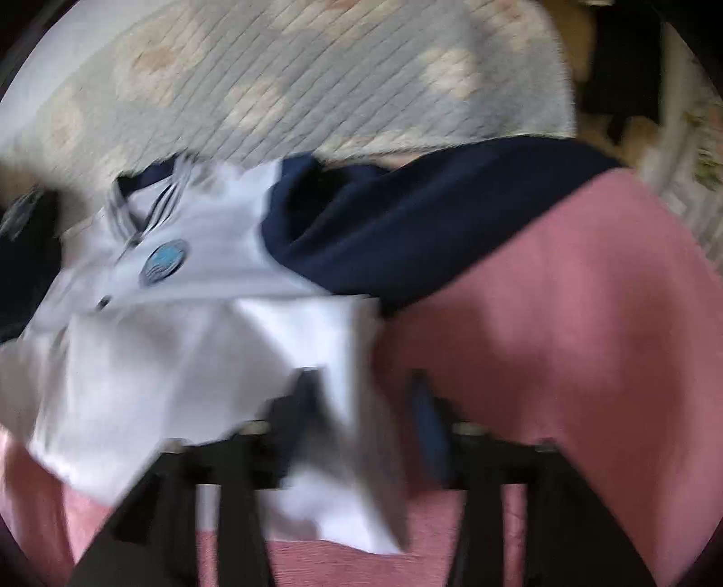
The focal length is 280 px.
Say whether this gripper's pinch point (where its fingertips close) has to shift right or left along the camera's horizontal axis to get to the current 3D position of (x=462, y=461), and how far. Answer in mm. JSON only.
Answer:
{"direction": "right", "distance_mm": 27}

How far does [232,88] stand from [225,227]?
0.751ft

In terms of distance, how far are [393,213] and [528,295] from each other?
5.05 inches

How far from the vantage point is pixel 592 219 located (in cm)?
16.1

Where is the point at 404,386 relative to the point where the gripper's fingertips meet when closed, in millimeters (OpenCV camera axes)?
(23, 10, 23)

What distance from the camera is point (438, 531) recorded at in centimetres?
10.4

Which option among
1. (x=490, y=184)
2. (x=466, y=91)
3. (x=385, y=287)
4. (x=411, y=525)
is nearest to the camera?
(x=411, y=525)

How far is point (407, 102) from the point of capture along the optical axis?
1.009 ft

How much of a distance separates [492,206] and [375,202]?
104mm

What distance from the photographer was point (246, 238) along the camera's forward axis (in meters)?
0.243

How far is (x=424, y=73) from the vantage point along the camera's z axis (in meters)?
0.281

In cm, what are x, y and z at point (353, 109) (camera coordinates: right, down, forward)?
(-1.1, -26.7, 31.3)

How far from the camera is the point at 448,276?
185mm

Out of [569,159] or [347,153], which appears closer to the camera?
[569,159]

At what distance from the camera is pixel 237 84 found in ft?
0.896

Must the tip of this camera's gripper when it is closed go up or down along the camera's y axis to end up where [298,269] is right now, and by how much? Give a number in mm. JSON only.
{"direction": "up", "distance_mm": 62}

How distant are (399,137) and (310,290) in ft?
0.898

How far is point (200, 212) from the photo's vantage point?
293 millimetres

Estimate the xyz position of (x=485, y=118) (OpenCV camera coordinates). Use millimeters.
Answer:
(182, -271, 310)

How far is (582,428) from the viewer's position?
108 millimetres

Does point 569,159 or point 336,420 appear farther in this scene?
point 569,159

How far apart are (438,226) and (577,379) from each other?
0.493ft

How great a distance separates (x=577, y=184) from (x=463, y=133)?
0.198m

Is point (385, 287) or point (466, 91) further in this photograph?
point (466, 91)

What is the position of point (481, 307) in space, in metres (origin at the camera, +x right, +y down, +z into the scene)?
(0.078, 0.002, 0.169)

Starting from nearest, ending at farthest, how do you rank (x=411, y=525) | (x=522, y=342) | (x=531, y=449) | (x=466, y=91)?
(x=531, y=449) → (x=411, y=525) → (x=522, y=342) → (x=466, y=91)

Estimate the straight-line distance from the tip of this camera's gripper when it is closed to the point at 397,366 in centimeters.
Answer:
3.6
